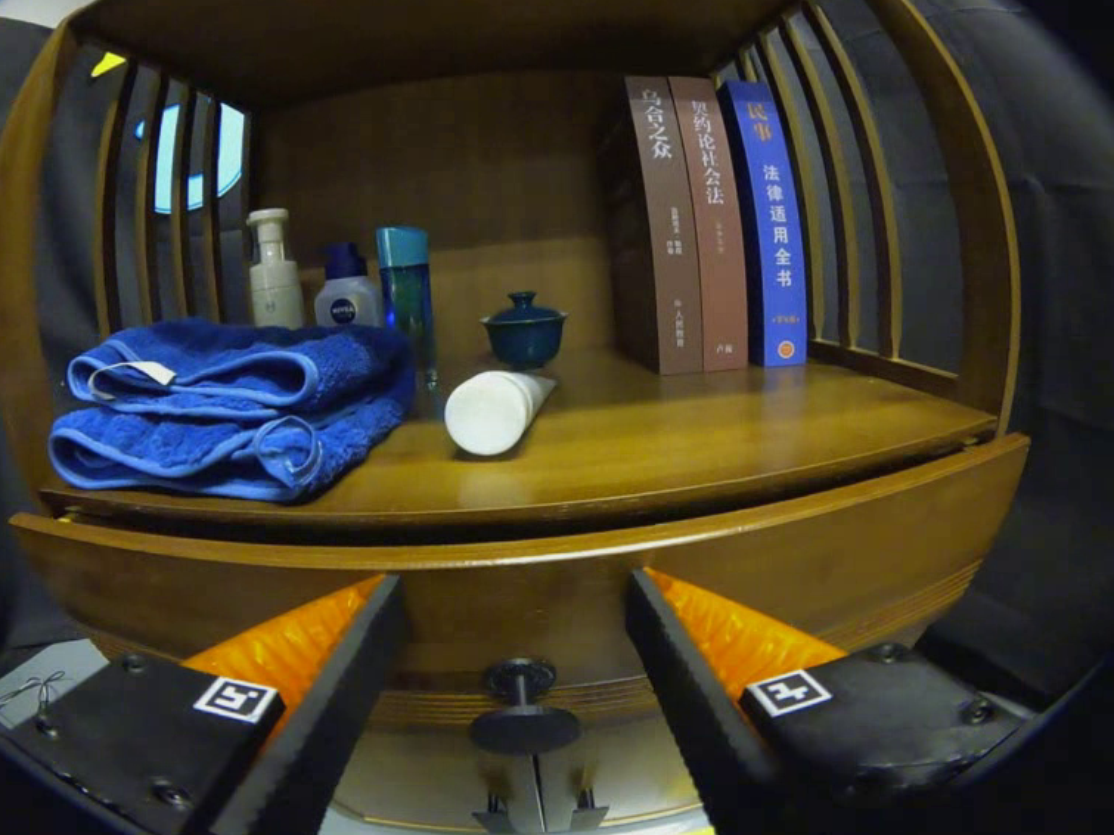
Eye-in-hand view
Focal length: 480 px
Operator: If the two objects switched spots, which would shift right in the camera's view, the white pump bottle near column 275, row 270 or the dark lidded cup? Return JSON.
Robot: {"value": "the white pump bottle"}
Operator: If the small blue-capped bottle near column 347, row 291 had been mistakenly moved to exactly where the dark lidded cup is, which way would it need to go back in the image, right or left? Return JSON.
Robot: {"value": "left"}
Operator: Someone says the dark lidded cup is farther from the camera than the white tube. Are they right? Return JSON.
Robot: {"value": "yes"}
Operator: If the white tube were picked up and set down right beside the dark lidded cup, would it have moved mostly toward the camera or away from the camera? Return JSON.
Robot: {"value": "away from the camera"}
